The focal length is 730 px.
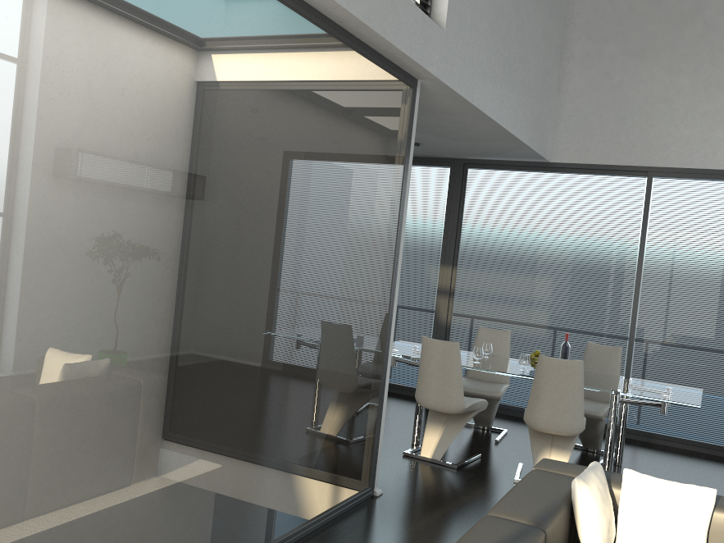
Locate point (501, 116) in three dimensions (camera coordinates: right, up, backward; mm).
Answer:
(1126, 1256, -5848)

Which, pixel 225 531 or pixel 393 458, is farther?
pixel 393 458

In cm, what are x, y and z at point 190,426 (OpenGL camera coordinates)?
(-70, -63, -299)

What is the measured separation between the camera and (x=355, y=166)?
4.03 m

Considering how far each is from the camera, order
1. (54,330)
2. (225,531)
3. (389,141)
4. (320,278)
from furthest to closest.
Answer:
(389,141) > (320,278) > (225,531) > (54,330)

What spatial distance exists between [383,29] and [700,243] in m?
4.52

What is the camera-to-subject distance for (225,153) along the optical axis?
2998 mm

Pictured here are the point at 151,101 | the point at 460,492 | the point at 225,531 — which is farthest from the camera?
the point at 460,492

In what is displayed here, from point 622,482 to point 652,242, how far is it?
14.7ft

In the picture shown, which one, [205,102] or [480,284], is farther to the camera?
[480,284]

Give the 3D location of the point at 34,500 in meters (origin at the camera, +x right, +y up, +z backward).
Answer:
(-1.04, -0.73, -2.33)

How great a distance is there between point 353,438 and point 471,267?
12.9 feet

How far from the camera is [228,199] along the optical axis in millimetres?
3050

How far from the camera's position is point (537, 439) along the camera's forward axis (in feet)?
18.0

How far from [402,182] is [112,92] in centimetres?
243

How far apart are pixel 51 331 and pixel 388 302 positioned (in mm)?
2573

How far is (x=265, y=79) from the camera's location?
319 centimetres

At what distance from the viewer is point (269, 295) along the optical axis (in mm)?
3403

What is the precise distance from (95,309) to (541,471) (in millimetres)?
2048

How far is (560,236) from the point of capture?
7529 millimetres

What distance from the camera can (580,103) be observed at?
744 cm

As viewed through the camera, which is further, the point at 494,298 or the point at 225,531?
the point at 494,298

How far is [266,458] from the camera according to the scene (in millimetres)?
3534
